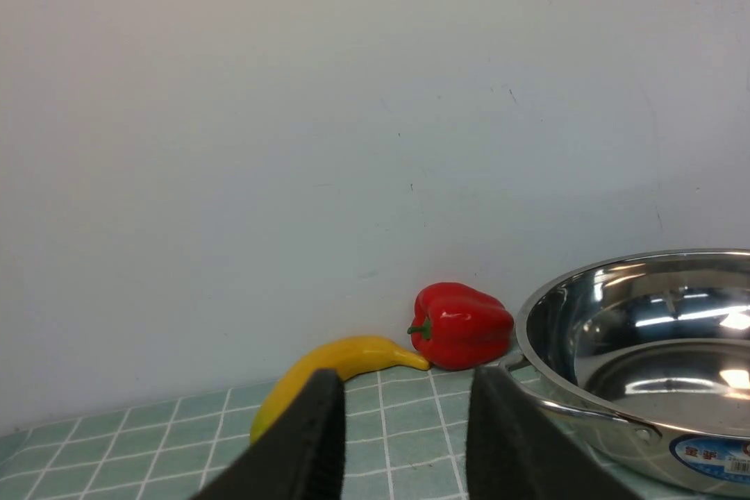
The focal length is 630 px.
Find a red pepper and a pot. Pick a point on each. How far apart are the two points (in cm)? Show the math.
Red pepper: at (462, 323), depth ≈ 56.8 cm
Pot: at (676, 339), depth ≈ 56.2 cm
Gap in the image plane ≈ 19.0 cm
Depth gap = 56.8 - 56.2 = 0.6 cm
Straight-line distance = sqrt(gap in the image plane^2 + depth gap^2) = sqrt(19.0^2 + 0.6^2) = 19.0 cm
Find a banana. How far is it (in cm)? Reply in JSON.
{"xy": [354, 355], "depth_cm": 61.7}
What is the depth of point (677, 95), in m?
0.572
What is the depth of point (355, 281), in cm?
62.0
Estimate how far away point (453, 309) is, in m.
0.569
